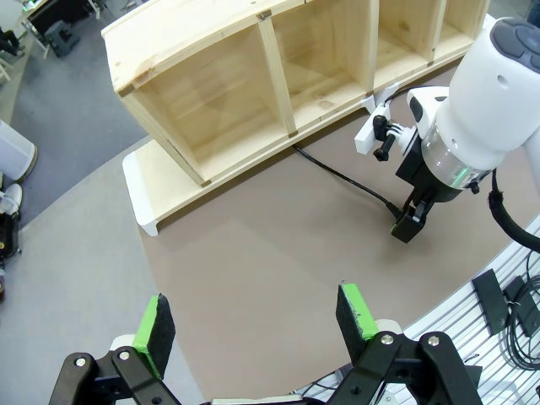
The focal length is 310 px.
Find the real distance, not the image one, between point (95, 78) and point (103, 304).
About 1993 mm.
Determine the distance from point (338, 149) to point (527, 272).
About 578 mm.
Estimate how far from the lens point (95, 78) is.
About 2289 mm.
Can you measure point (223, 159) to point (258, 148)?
About 71 mm.
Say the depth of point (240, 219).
About 599 mm.
